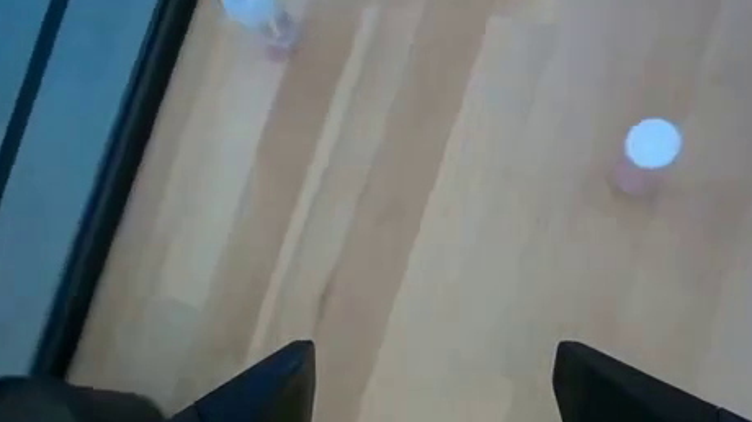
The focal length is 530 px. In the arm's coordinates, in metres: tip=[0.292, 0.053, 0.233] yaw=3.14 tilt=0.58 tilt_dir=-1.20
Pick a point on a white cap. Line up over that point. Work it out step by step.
White cap: at (654, 138)
Where the gripper would land: (492, 378)
Error right in the image ≈ 0.092 m
Error up in the image ≈ 0.123 m
Image right, in the arm's axes = (cos(yaw), sin(yaw)) = (cos(3.14), sin(3.14)) = (-1.000, 0.002)
Image up, in the arm's axes = (-sin(yaw), cos(yaw)) = (-0.002, -1.000)
Move = error right * image right + error up * image up = 0.092 * (-1.000, 0.002) + 0.123 * (-0.002, -1.000) = (-0.092, -0.123) m
Goal = tip + move = (0.292, 0.053) + (-0.092, -0.123) = (0.200, -0.070) m
Distance to move = sqrt((-0.092)^2 + (-0.123)^2) = 0.154 m
Lined up before the move (within 0.02 m)? 0.154 >= 0.02, so no
